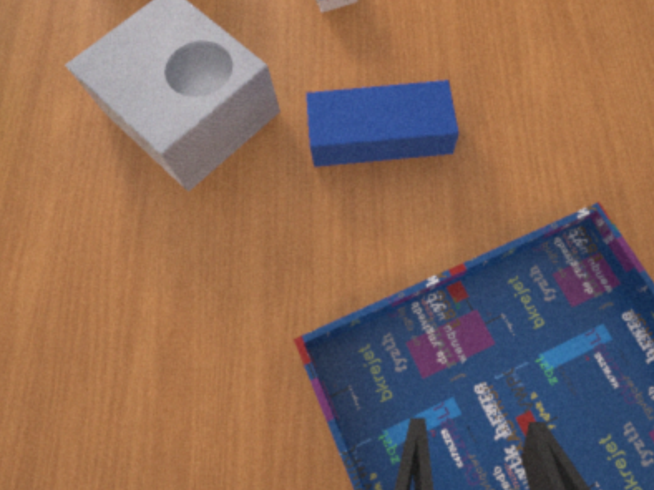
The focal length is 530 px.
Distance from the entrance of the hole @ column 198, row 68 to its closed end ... 0.006 m
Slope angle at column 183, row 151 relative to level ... 90 degrees
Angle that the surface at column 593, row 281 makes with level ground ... 0 degrees
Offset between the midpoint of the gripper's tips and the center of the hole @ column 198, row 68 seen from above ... 0.169 m
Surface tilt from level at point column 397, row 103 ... 0 degrees
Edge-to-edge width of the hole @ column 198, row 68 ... 0.028 m
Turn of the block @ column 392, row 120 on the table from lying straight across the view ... 4 degrees
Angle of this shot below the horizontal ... 70 degrees
